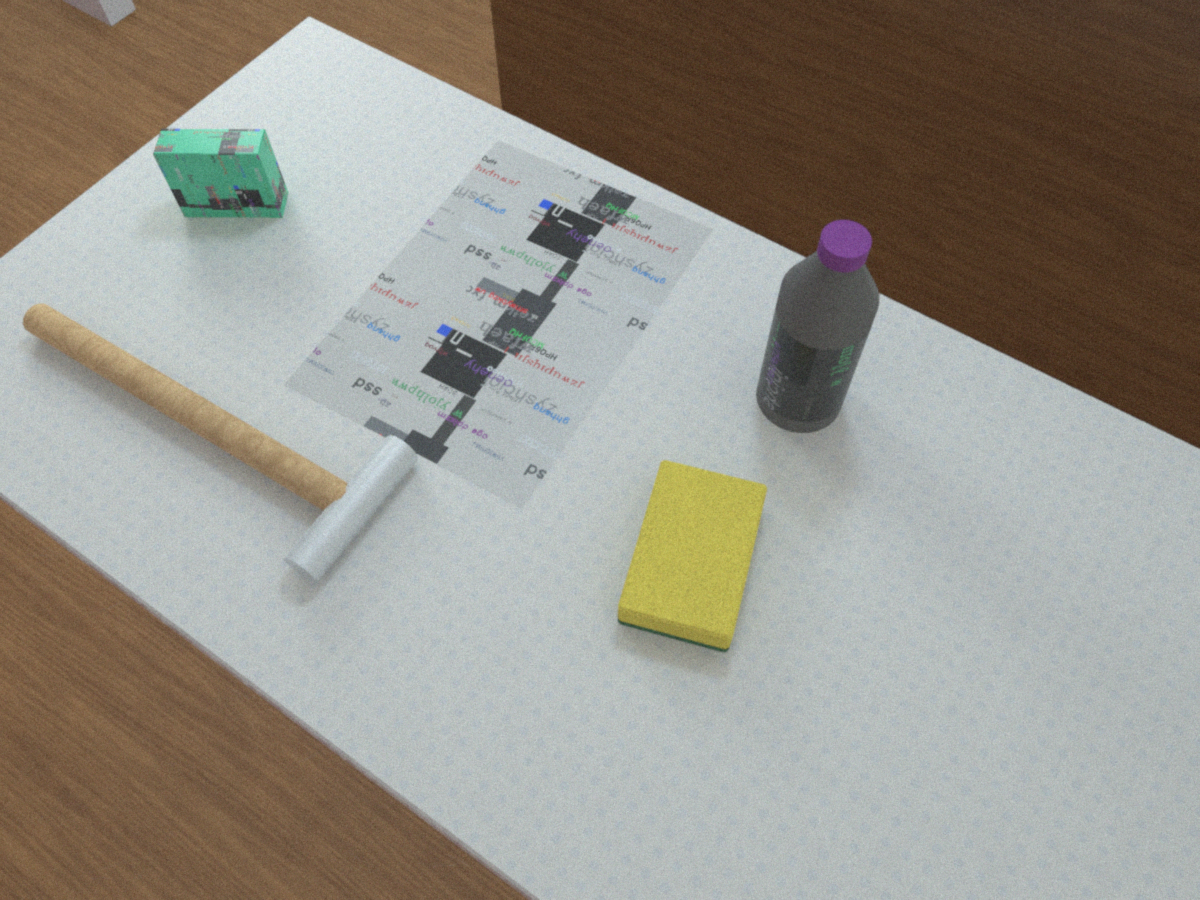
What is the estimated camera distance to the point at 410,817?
1314 millimetres

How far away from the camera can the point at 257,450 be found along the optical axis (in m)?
0.702

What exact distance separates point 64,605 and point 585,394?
107.3cm

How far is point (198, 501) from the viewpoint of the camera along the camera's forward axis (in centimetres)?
71.0

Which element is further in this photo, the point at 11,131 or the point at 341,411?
the point at 11,131

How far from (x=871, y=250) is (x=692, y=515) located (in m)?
0.614

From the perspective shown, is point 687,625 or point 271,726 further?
point 271,726

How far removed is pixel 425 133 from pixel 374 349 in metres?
0.235

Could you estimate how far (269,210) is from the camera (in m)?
0.837

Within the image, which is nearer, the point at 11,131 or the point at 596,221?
the point at 596,221

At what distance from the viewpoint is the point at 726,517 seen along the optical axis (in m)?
0.673

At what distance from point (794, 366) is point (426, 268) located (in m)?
0.317

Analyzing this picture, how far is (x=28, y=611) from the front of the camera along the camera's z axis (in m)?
1.460

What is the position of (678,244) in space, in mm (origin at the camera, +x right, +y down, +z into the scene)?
(64, -167, 829)

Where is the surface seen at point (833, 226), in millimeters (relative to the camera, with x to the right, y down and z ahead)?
(140, -134, 611)

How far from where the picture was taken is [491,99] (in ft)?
6.561

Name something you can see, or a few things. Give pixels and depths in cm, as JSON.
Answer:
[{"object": "box", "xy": [222, 172], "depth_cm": 80.1}, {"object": "bottle", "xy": [818, 331], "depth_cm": 63.6}]

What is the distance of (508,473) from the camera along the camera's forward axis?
0.721 m
